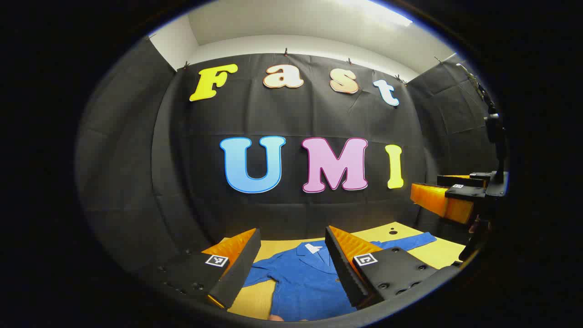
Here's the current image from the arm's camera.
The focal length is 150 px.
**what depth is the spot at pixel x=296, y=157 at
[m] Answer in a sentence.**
From the lens, the spot at pixel x=296, y=157 is about 0.735 m away.

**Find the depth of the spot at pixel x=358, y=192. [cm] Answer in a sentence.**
The camera sees the spot at pixel x=358, y=192 at a depth of 73.2 cm.

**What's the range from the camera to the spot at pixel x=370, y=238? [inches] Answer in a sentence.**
From the lens, the spot at pixel x=370, y=238 is about 24.9 in away.

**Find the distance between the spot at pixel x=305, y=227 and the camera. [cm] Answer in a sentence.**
The spot at pixel x=305, y=227 is at a depth of 72.6 cm.

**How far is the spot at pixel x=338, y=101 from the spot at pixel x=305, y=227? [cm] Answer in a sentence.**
The spot at pixel x=305, y=227 lies at a distance from the spot at pixel x=338, y=101 of about 83.8 cm.

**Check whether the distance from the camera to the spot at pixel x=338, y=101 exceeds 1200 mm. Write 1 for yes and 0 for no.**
0

